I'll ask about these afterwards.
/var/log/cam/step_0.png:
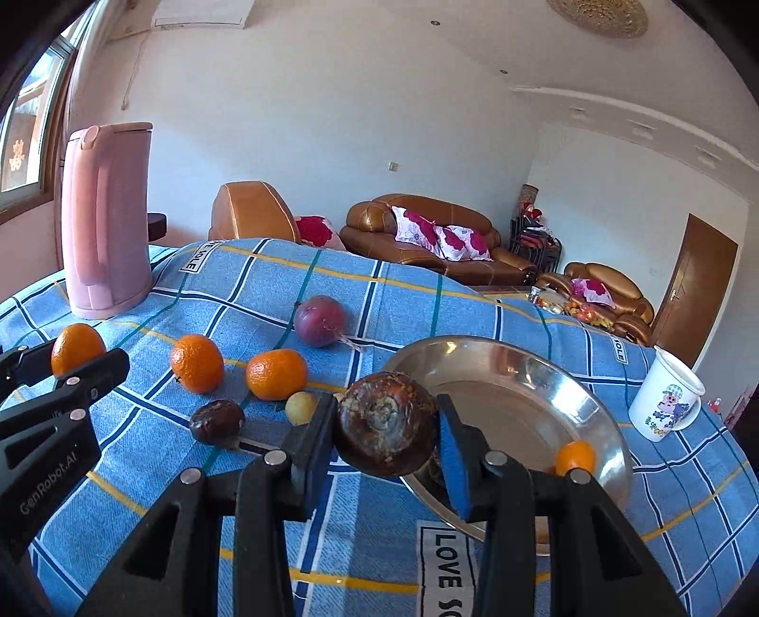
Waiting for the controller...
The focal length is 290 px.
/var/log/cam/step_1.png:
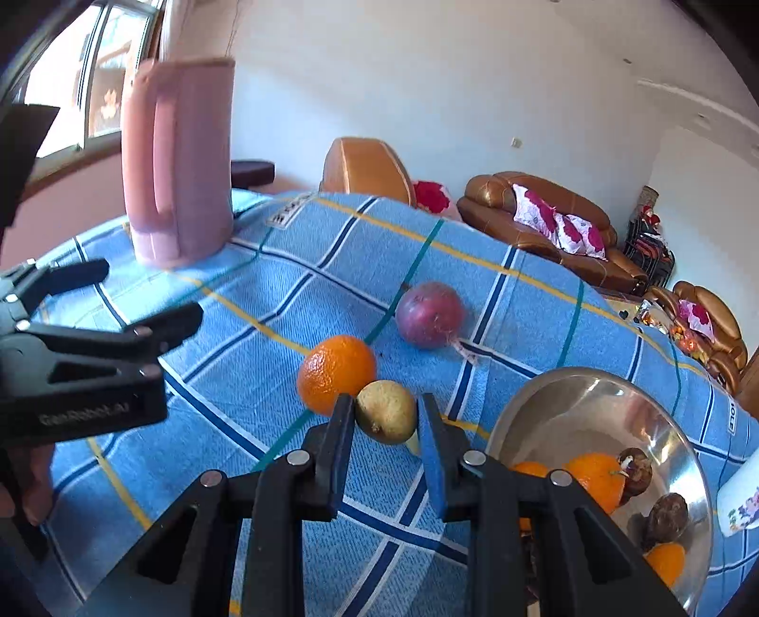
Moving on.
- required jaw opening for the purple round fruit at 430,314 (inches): 2.1
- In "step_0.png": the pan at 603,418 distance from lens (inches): 8.4
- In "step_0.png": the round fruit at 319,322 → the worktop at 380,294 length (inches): 3.7
